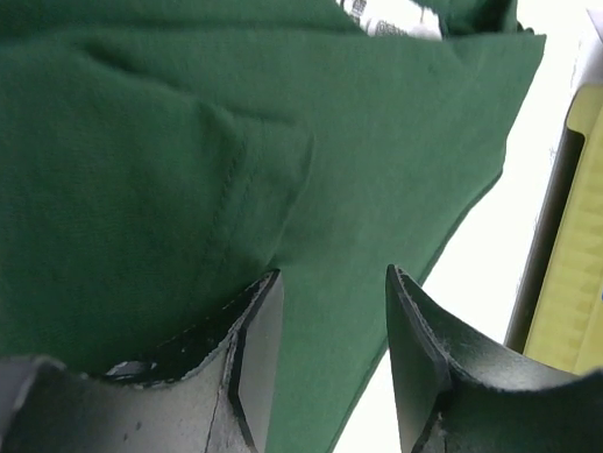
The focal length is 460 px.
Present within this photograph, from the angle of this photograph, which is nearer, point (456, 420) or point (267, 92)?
point (456, 420)

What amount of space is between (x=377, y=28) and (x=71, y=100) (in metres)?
0.108

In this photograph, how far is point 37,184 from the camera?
0.091 metres

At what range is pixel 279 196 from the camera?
0.451 feet

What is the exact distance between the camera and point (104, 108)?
9.4 cm

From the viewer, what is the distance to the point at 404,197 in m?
0.198

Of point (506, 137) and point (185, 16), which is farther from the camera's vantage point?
point (506, 137)

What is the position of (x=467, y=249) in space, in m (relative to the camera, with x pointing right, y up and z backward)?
(0.106, -0.015, -0.285)

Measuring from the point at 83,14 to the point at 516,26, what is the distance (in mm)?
201

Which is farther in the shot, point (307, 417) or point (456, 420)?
point (307, 417)

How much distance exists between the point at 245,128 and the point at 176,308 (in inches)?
2.02

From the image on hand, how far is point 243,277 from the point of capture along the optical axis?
140mm

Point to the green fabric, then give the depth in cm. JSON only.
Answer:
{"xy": [133, 117], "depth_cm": 9.8}

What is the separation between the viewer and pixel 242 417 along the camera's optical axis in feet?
0.294

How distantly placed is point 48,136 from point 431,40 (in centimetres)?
13.8

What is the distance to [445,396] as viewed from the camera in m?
0.067

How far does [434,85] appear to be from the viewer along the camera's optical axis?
18.1 centimetres

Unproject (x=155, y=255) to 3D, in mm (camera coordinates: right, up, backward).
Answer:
(-36, -7, -115)
